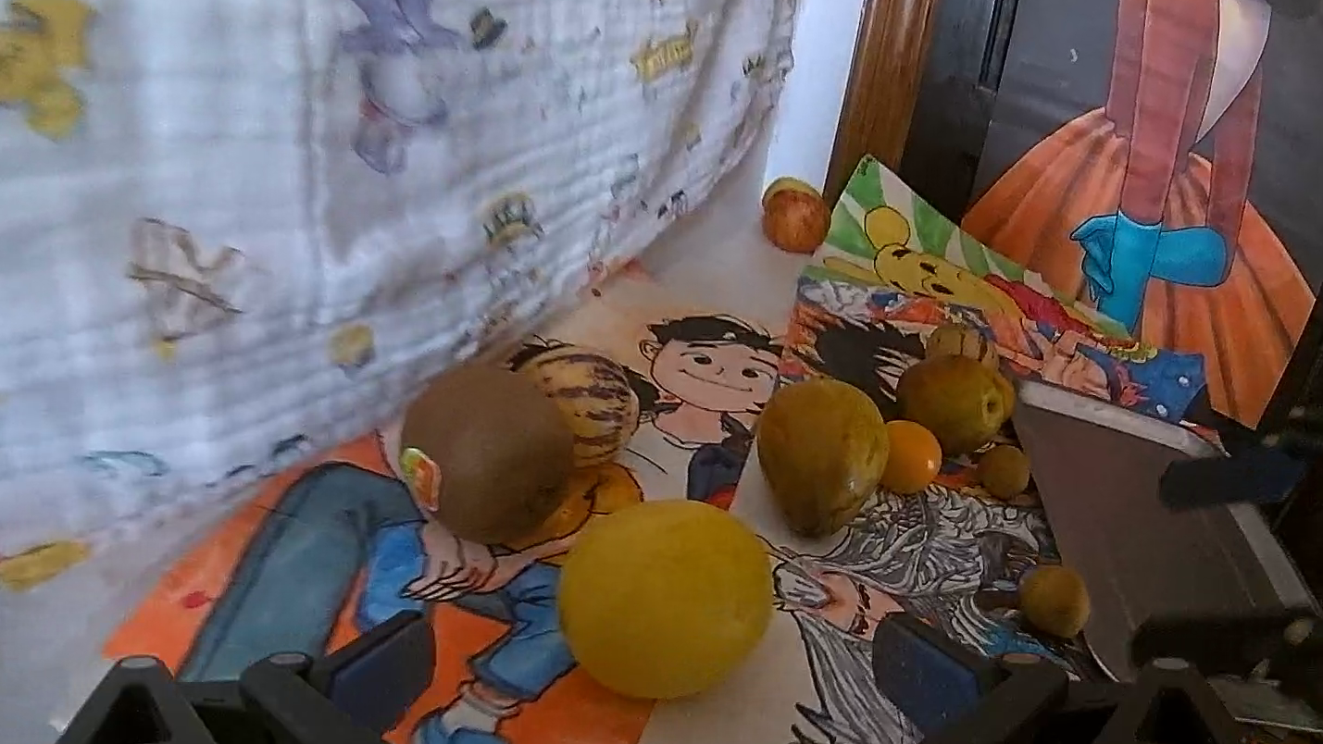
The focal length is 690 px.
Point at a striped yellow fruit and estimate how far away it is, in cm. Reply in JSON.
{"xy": [588, 405], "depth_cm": 24.6}
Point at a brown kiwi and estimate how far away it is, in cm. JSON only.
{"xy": [490, 451], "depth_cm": 21.0}
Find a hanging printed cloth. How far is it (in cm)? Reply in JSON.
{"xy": [277, 132], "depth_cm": 13.6}
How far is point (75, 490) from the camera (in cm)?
12.1
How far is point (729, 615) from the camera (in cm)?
17.4
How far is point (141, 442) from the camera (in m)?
0.135
